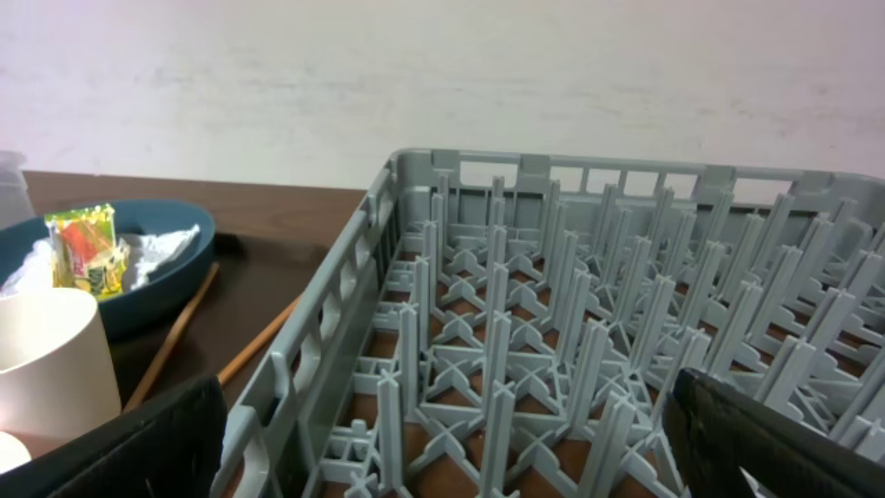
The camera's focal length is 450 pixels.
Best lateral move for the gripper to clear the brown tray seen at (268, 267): right.
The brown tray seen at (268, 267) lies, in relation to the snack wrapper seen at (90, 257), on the right side of it in the image.
